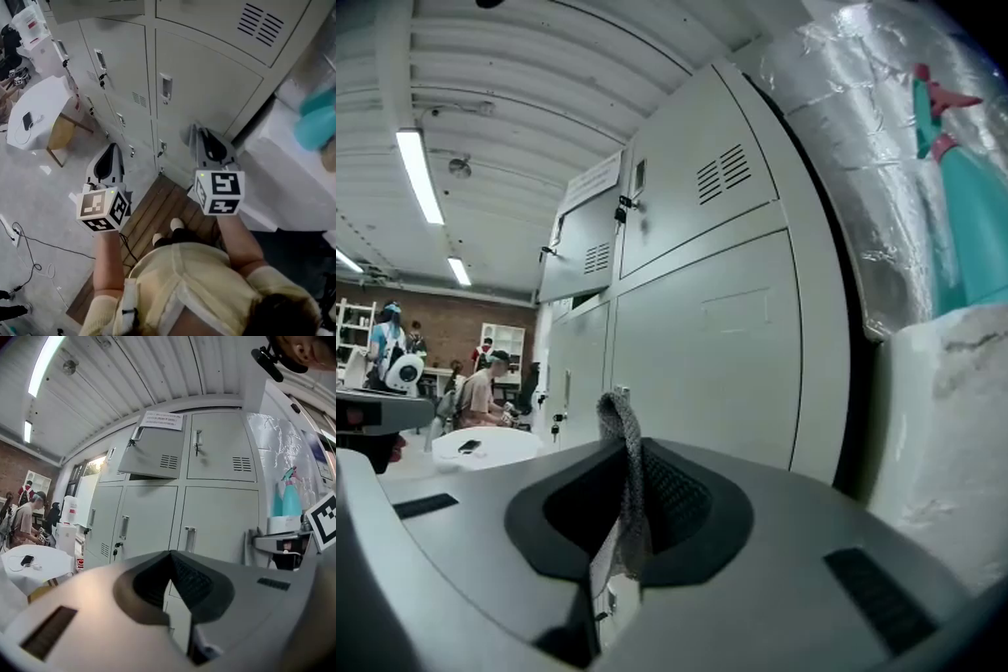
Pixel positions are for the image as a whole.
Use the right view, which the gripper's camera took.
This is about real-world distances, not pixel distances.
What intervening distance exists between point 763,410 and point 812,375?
0.143ft

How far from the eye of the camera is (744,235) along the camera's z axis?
0.170 metres

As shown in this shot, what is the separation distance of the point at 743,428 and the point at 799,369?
6.3cm

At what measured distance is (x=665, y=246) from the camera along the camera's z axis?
253 millimetres

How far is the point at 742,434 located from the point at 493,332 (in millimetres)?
5111

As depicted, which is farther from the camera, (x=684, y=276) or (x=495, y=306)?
(x=495, y=306)

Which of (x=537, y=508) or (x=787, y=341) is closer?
(x=537, y=508)

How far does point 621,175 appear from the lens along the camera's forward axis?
1.315 feet

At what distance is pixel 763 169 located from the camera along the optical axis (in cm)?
15.7

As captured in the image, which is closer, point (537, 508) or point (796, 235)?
point (537, 508)

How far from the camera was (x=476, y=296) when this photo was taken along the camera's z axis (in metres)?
3.031

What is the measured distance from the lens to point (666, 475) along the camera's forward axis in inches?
3.01

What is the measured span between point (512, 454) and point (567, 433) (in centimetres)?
70.7

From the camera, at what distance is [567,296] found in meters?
0.412

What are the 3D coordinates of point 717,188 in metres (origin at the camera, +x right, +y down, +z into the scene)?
(0.056, -0.166, 0.197)

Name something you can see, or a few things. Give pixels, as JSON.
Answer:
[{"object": "grey cloth", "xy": [633, 488]}]

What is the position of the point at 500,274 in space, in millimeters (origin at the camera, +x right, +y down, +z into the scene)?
(-3408, -1275, 3023)

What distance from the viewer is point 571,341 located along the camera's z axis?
1.627ft
